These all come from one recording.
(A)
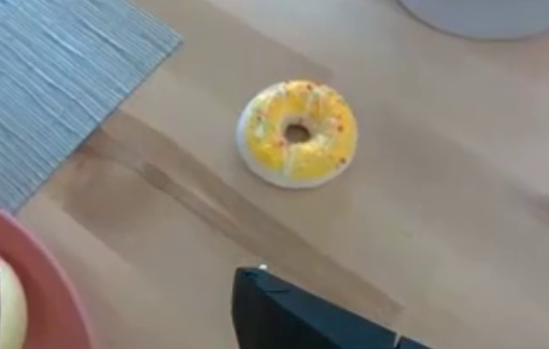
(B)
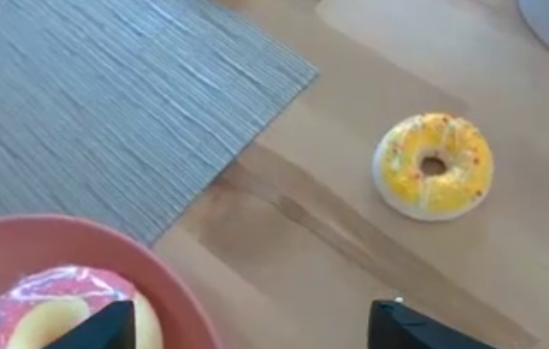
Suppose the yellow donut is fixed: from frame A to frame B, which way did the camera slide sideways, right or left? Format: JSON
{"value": "left"}
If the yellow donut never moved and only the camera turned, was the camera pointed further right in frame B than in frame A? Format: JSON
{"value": "no"}
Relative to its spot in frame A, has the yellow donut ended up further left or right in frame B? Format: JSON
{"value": "right"}
